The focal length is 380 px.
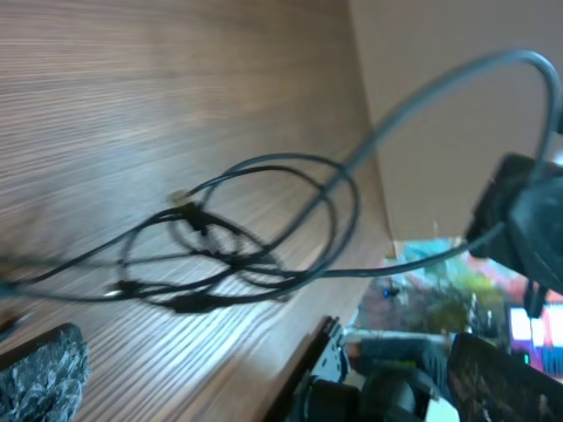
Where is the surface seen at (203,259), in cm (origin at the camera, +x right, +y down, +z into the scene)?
(-7.9, 4.9, 38.2)

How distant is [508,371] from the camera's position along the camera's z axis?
74mm

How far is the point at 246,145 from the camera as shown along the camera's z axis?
0.456 meters

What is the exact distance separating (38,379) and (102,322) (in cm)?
23.3

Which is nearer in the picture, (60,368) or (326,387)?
(60,368)

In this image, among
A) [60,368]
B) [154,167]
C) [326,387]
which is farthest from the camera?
[326,387]

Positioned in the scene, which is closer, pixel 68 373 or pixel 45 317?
pixel 68 373

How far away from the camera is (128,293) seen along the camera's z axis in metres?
0.307

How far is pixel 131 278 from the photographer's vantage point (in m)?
0.310

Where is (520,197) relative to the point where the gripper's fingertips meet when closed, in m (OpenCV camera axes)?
(0.118, -0.040, 0.089)

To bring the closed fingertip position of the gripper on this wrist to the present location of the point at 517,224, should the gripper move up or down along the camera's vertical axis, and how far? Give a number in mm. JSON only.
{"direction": "up", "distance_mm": 27}

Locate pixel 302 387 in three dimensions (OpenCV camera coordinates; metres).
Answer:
(0.026, 0.224, 0.481)

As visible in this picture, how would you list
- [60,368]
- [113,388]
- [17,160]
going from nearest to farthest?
[60,368]
[17,160]
[113,388]

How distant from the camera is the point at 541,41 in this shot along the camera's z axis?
668mm

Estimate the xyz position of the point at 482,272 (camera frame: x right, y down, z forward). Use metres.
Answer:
(1.207, 0.370, 2.305)

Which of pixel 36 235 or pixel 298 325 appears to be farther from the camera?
pixel 298 325

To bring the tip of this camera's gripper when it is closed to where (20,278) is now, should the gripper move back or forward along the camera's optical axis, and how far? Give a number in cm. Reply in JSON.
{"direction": "forward", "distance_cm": 14.4}

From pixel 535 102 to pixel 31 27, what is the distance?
0.781m

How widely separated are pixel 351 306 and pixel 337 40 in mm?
496

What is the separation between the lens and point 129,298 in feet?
1.009

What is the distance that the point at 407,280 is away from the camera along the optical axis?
8.376ft

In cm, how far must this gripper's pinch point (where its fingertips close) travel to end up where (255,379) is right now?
38.6

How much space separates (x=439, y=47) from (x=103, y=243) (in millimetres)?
716

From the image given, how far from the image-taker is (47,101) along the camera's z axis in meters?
0.260

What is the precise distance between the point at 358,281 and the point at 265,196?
340 millimetres

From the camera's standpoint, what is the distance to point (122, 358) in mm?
298

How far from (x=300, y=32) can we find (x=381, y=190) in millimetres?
428
